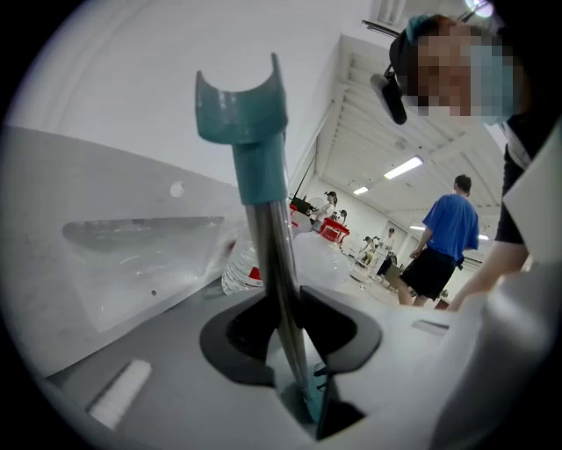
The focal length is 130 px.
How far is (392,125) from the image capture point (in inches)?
68.41

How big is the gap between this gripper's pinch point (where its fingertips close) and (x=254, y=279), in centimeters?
47.3

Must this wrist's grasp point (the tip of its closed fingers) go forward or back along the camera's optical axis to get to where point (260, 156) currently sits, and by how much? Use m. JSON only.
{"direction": "back", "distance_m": 0.052}

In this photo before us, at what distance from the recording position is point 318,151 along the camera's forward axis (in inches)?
162.53

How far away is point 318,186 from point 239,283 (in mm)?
6926

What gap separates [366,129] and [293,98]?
2553mm

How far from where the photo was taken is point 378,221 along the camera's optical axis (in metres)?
6.103

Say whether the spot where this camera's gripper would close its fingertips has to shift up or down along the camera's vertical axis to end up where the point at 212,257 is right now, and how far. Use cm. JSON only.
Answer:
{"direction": "down", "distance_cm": 10.0}

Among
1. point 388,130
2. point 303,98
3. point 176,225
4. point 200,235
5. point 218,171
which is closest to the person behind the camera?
point 176,225

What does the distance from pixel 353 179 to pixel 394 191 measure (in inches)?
72.11

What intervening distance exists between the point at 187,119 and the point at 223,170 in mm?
314

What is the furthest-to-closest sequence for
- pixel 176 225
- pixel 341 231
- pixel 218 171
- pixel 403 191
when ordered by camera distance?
1. pixel 403 191
2. pixel 218 171
3. pixel 341 231
4. pixel 176 225

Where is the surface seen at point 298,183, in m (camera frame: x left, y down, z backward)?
(-0.431, -1.172, -3.865)

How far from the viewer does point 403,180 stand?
3067 mm

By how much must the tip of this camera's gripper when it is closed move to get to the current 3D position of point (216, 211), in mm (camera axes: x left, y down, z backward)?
(227, -90, -295)

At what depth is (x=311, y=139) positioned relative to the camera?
1850mm

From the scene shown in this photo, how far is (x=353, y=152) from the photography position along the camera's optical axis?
11.437 ft

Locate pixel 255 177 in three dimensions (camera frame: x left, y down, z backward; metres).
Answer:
(0.013, -0.022, -0.061)

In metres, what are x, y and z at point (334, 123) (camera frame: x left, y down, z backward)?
(-1.175, -2.311, -2.574)

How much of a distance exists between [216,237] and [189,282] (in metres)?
0.219

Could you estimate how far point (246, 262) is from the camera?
526 mm

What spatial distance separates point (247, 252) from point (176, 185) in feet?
1.210

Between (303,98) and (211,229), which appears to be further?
(303,98)

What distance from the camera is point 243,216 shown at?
0.593 m

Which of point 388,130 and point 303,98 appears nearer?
point 303,98

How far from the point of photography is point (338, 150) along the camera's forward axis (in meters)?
3.884

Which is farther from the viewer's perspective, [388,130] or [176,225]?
[388,130]
